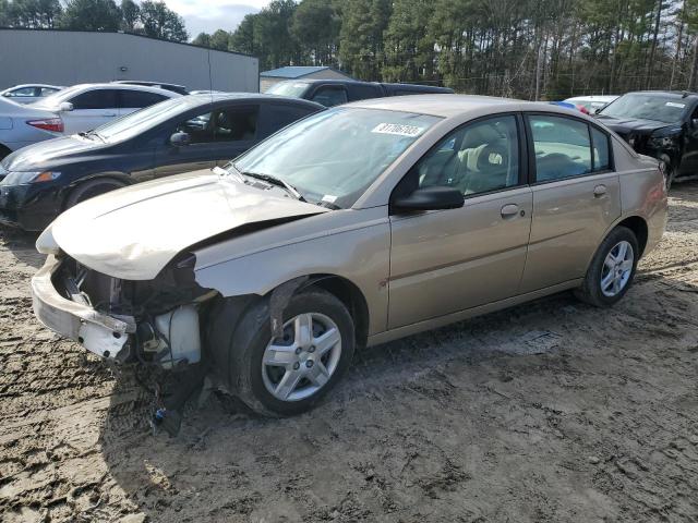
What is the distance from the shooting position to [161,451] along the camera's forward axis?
2936mm

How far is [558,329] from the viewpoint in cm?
462

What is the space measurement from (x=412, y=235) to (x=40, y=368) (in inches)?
94.7

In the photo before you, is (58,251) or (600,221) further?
(600,221)

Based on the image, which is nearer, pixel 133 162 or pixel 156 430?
pixel 156 430

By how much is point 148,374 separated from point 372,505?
4.73 feet

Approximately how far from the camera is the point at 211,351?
3061 mm

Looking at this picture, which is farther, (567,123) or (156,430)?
(567,123)

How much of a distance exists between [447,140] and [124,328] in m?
2.18

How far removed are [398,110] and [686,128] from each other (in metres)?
8.82

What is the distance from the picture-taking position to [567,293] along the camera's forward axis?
524 centimetres

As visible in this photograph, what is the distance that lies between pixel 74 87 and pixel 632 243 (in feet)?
29.6

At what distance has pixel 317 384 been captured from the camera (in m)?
3.30

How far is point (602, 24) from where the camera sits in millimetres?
45156

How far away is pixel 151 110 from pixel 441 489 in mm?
5757

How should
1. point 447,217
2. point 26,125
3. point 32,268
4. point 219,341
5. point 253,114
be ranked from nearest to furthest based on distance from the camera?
point 219,341 < point 447,217 < point 32,268 < point 253,114 < point 26,125

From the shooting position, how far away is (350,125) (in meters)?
4.09

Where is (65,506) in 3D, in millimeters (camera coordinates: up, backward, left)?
(-1051, -2562, 1215)

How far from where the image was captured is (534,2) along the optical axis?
4797cm

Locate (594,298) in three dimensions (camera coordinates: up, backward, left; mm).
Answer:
(-298, -4867, -2005)

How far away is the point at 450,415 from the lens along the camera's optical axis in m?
3.36

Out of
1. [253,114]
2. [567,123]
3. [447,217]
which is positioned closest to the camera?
[447,217]

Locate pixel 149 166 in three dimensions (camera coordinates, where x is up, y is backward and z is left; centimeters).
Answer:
(100, -623, 208)
